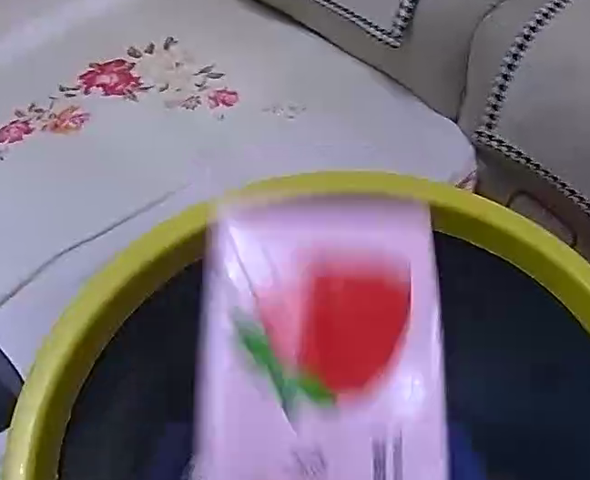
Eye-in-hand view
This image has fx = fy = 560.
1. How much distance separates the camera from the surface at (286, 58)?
102.8 cm
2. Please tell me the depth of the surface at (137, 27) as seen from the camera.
111.2 cm
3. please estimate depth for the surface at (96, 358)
18.0 cm
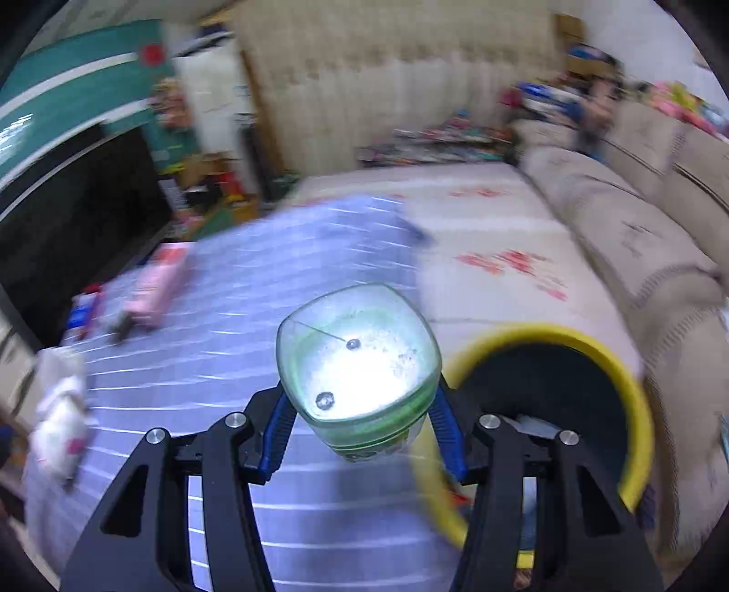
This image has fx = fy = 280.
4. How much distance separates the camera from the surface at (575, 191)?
95.6 cm
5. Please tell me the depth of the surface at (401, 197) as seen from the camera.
164.6 cm
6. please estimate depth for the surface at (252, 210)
218.5 cm
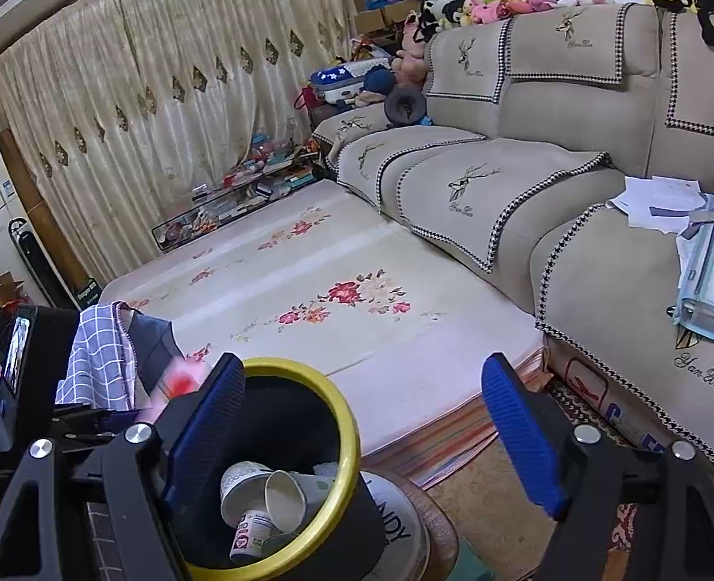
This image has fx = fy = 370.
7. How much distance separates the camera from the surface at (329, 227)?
176.4 cm
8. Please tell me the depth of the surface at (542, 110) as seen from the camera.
114.2 cm
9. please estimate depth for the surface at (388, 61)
201.1 cm
